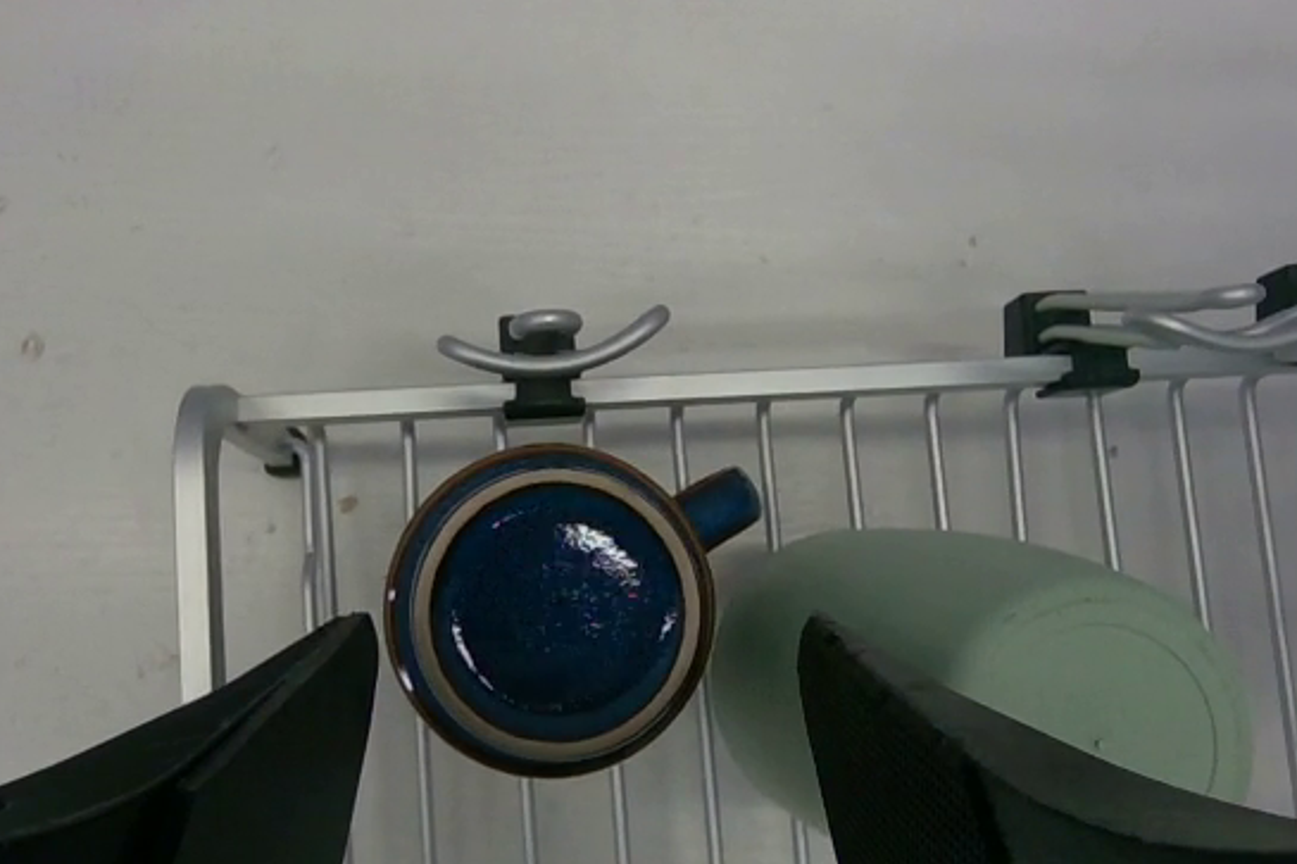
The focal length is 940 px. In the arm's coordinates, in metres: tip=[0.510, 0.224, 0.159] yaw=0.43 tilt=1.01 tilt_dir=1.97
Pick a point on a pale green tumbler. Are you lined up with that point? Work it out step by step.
Pale green tumbler: pixel (1050, 636)
Spot straight below the gripper: (577, 621)
Gap right in the picture ≈ 0.073 m
Gap up in the picture ≈ -0.002 m
Picture right, in the arm's axes = (cos(yaw), sin(yaw)) = (cos(0.43), sin(0.43)) = (0.909, 0.417)
Picture up, in the arm's axes = (-sin(yaw), cos(yaw)) = (-0.417, 0.909)
Move = gap right * picture right + gap up * picture up = 0.073 * (0.909, 0.417) + (-0.002) * (-0.417, 0.909) = (0.067, 0.029) m
New position = tip + move = (0.510, 0.224) + (0.067, 0.029) = (0.577, 0.253) m
Length of the move = sqrt(0.067^2 + 0.029^2) = 0.073 m
Lined up (within 0.02 m)? 0.073 >= 0.02, so no
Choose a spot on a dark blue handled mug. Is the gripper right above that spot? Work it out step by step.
Dark blue handled mug: pixel (548, 581)
Spot straight below the gripper: (577, 621)
Gap right in the picture ≈ -0.006 m
Gap up in the picture ≈ 0.007 m
Picture right, in the arm's axes = (cos(yaw), sin(yaw)) = (cos(0.43), sin(0.43)) = (0.909, 0.417)
Picture up, in the arm's axes = (-sin(yaw), cos(yaw)) = (-0.417, 0.909)
Move = gap right * picture right + gap up * picture up = -0.006 * (0.909, 0.417) + 0.007 * (-0.417, 0.909) = (-0.008, 0.004) m
New position = tip + move = (0.510, 0.224) + (-0.008, 0.004) = (0.502, 0.228) m
Length of the move = sqrt((-0.008)^2 + 0.004^2) = 0.009 m
Lined up (within 0.02 m)? 0.009 < 0.02, so yes
